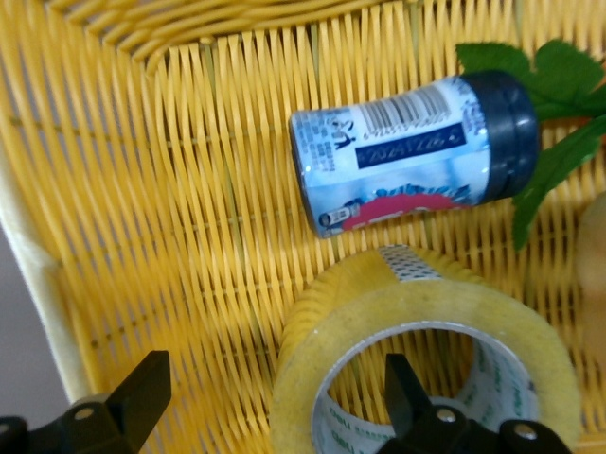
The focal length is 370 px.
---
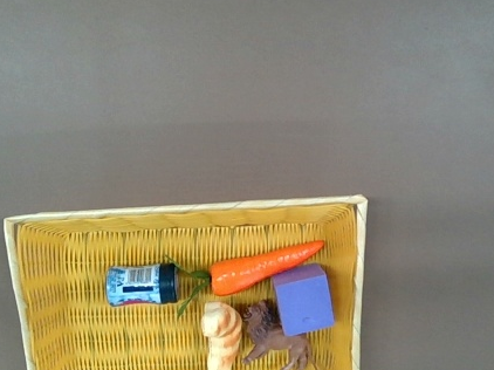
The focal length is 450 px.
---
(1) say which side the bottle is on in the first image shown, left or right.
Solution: right
